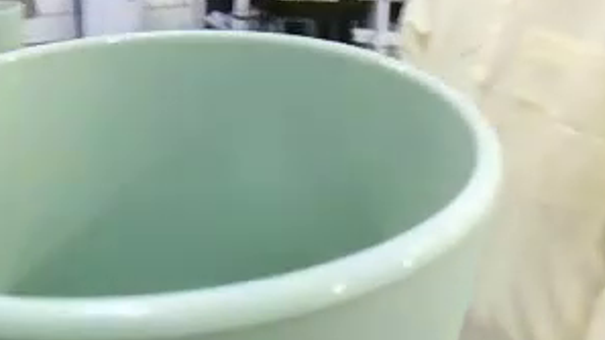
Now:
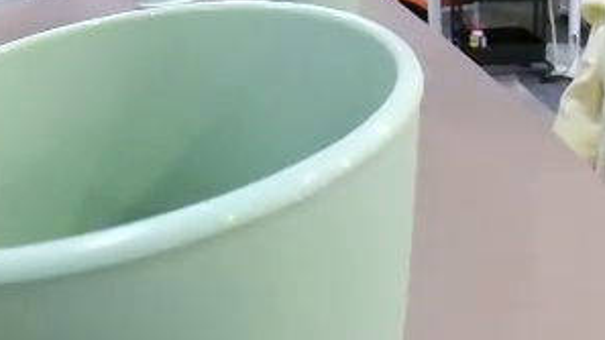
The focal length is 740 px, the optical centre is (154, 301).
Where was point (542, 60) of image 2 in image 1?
hidden
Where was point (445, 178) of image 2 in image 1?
out of view
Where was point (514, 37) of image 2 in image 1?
hidden
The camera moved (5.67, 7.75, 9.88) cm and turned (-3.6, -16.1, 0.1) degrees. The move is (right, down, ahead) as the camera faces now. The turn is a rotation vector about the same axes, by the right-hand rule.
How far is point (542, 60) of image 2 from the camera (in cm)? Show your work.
In image 1: hidden, so can't triangulate
Estimated depth ≈ 272.9 cm
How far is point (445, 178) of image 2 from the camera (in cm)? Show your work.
In image 1: out of view, so can't triangulate
Estimated depth ≈ 37.0 cm
